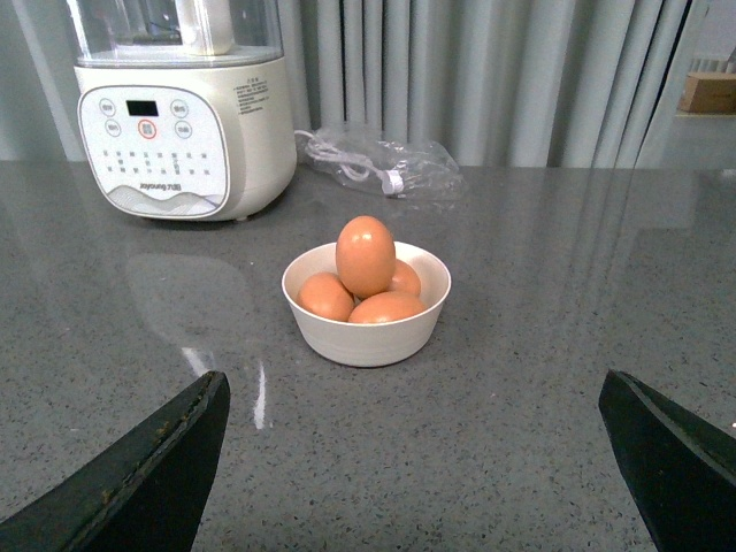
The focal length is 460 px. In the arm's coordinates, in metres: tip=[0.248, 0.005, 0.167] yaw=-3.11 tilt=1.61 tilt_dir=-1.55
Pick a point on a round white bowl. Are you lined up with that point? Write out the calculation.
Round white bowl: pixel (366, 334)
Going straight down, the gripper lands: below the picture
Offset right in the picture ≈ -0.012 m
Offset up in the picture ≈ 0.155 m
Picture right, in the arm's axes = (cos(yaw), sin(yaw)) = (cos(-3.11), sin(-3.11)) = (-1.000, -0.032)
Picture up, in the arm's axes = (-sin(yaw), cos(yaw)) = (0.032, -1.000)
Move = offset right × picture right + offset up × picture up = -0.012 × (-1.000, -0.032) + 0.155 × (0.032, -1.000) = (0.017, -0.155) m
New position = tip + move = (0.248, 0.005) + (0.017, -0.155) = (0.265, -0.150) m
Length of the move = √(0.017² + (-0.155)²) = 0.156 m
Lined up (within 0.02 m)? 0.156 ≥ 0.02, so no
